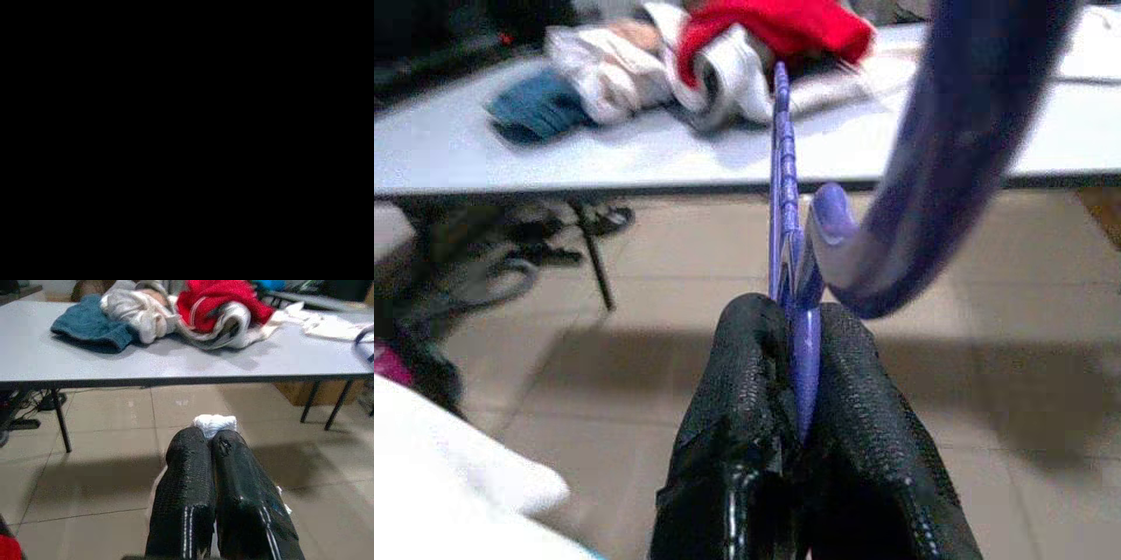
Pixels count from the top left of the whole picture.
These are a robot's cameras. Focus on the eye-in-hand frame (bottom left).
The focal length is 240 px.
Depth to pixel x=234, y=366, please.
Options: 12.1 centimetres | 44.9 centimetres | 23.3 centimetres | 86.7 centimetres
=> 44.9 centimetres
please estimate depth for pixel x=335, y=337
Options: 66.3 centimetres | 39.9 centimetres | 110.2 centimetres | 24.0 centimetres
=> 66.3 centimetres
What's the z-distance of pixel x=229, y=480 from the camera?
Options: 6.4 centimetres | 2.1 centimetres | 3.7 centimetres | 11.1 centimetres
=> 6.4 centimetres
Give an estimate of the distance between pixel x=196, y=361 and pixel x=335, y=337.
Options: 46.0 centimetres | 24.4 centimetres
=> 46.0 centimetres
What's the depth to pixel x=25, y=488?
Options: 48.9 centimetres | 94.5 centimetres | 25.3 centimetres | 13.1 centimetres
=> 94.5 centimetres
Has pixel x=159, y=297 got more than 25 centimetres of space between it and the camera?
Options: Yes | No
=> Yes
